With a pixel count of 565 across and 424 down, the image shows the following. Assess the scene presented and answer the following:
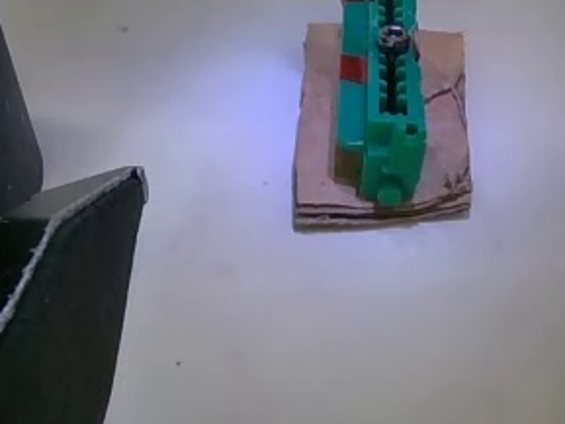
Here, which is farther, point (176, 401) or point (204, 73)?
point (204, 73)

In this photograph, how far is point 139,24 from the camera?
0.153 metres

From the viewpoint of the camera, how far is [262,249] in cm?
11.3

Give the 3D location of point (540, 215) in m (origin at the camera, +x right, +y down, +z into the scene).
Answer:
(0.039, 0.001, 0.114)

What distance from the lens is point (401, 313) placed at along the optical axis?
0.104 metres

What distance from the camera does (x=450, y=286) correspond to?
10.7 cm

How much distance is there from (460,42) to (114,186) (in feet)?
0.255

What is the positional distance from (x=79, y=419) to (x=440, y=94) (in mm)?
79

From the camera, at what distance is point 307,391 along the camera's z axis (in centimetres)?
9.7

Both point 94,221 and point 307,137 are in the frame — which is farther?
point 307,137

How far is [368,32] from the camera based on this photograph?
0.409 ft

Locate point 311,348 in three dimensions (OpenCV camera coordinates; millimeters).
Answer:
(4, 17, 101)

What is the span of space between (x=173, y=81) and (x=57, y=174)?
2.8 cm

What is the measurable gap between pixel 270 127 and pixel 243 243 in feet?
0.084

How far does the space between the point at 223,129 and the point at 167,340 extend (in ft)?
0.136

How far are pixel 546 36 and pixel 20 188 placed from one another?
0.326 feet

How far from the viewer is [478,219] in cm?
11.4

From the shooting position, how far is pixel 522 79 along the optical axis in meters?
0.136

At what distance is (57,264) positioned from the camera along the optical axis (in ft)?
0.244

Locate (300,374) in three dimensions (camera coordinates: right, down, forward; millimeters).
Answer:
(2, 20, 99)

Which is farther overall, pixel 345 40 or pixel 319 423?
pixel 345 40
